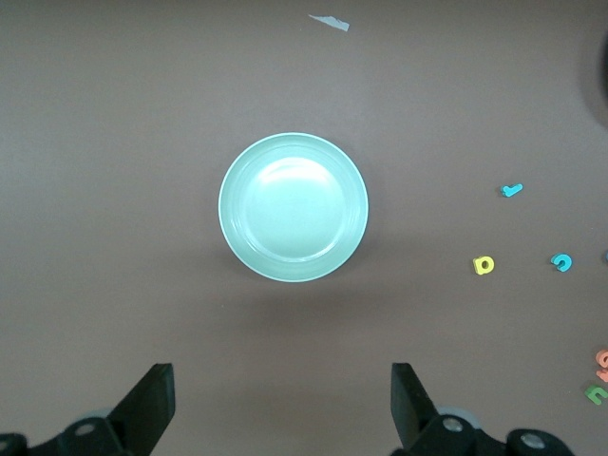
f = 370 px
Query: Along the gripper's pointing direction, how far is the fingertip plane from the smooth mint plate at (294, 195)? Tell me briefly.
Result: 34.7 centimetres more.
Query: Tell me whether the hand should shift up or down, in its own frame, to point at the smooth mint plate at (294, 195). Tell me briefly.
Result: Move the gripper up.
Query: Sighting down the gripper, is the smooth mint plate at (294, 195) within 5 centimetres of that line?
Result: no
